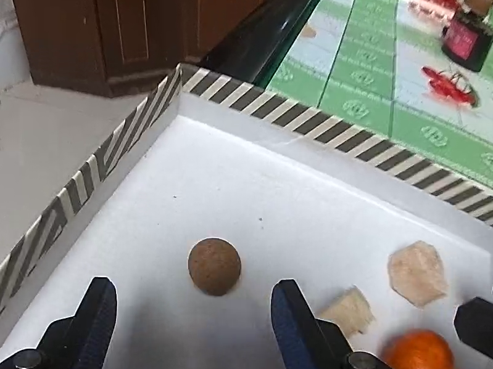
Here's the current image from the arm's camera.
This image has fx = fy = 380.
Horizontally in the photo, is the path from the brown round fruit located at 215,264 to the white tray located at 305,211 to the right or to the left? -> right
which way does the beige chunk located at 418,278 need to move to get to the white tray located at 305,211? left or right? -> left
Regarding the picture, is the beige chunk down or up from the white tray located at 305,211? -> down
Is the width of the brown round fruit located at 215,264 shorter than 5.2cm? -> yes
